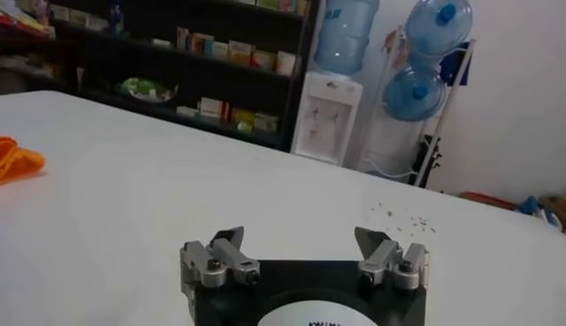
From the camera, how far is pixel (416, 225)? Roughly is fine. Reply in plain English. About 47 centimeters from the camera.
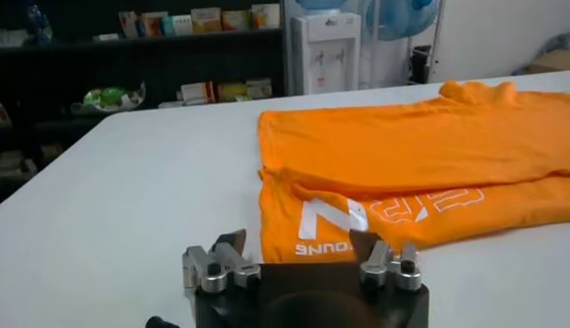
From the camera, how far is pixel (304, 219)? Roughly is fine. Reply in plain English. About 27 centimeters from the camera.
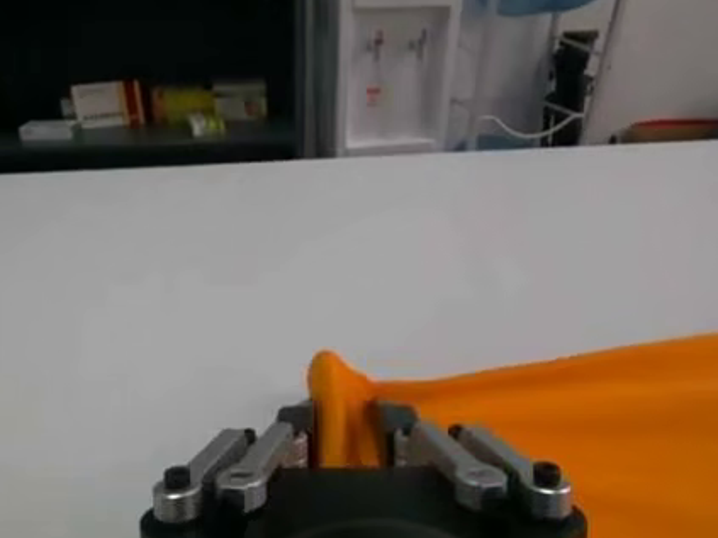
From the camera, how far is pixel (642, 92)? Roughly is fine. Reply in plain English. About 202 centimeters from the camera.
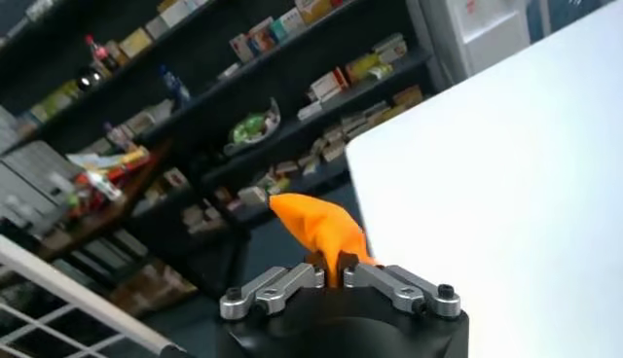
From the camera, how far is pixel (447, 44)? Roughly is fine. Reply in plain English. About 148 centimeters from the camera.
